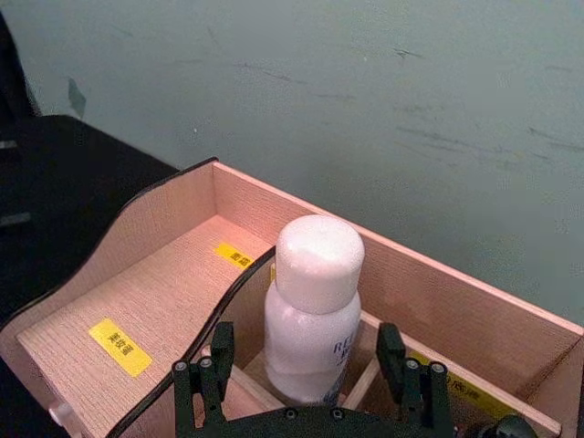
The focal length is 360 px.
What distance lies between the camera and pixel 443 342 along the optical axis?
9.23 inches

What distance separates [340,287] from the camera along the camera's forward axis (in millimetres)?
138

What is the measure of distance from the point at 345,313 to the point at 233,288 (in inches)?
3.08

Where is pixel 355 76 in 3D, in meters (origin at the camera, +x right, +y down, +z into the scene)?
(0.059, -0.128, 0.319)

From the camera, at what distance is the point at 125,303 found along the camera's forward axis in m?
0.247

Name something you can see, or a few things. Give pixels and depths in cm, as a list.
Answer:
- bottle (312,311): 14.4 cm

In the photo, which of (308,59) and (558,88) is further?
(308,59)

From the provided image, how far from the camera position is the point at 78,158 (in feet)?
1.904

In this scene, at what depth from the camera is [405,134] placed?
1.040ft

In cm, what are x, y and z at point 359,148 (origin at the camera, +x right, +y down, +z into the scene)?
(6.8, -7.0, 35.2)

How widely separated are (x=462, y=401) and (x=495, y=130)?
199 mm

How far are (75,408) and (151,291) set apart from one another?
0.276ft

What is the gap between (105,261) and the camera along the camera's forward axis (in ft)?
0.835

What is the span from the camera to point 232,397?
0.652ft

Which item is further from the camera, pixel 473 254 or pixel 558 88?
pixel 473 254

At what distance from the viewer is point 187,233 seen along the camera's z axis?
309mm

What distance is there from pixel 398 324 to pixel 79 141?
0.616m

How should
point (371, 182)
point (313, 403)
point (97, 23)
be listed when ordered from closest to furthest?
point (313, 403) → point (371, 182) → point (97, 23)
